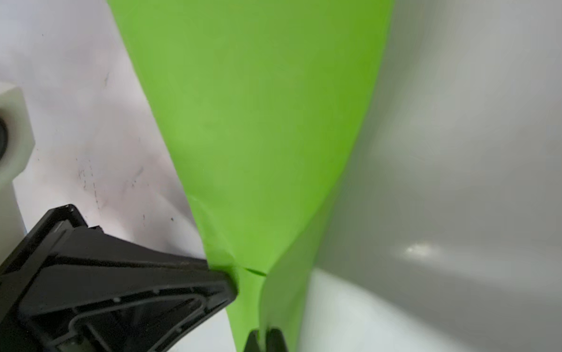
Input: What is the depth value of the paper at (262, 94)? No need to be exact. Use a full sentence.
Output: Seen from the camera, the paper at (262, 94) lies at a depth of 9 cm.
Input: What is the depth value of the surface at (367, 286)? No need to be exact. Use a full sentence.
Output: Seen from the camera, the surface at (367, 286) lies at a depth of 10 cm.
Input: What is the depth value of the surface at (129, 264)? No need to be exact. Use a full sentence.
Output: Seen from the camera, the surface at (129, 264) lies at a depth of 13 cm.
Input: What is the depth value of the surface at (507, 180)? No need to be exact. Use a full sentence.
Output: Seen from the camera, the surface at (507, 180) lies at a depth of 7 cm.
